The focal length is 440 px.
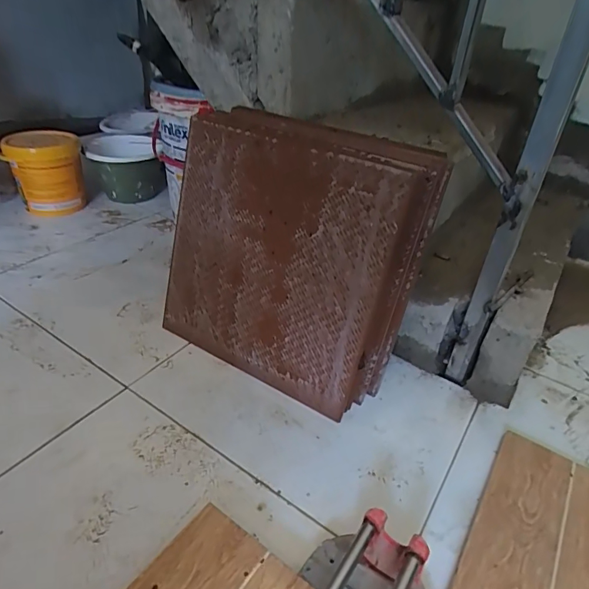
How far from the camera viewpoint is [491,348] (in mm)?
738

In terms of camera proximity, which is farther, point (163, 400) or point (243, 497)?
point (163, 400)

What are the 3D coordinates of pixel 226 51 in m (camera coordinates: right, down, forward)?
(-0.137, -0.489, 0.879)

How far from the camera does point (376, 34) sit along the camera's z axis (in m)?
0.931

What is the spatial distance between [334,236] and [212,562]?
1.461 ft

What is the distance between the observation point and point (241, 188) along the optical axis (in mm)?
710

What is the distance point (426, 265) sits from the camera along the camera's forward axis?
83.9 cm

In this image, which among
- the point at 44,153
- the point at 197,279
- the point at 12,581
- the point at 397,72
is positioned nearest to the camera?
the point at 12,581

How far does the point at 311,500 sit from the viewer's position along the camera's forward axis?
1.971 ft

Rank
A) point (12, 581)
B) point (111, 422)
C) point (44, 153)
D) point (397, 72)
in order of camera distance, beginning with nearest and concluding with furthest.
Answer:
1. point (12, 581)
2. point (111, 422)
3. point (397, 72)
4. point (44, 153)

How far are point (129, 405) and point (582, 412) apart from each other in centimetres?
78.2

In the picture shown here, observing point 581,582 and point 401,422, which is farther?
point 401,422

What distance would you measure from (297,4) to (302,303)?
487mm

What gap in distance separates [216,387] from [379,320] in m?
0.301

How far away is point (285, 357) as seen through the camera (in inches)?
28.86

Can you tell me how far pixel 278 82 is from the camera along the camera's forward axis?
2.595ft

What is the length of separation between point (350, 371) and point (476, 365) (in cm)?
25.3

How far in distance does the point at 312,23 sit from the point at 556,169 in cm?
86.5

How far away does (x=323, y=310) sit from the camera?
680 mm

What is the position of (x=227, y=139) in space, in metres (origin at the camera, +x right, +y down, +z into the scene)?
(-0.111, -0.255, 0.720)

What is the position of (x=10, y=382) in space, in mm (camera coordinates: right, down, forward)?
(-477, 149, 735)

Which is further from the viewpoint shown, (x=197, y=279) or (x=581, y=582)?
(x=197, y=279)

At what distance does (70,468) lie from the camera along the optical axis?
61.4 cm
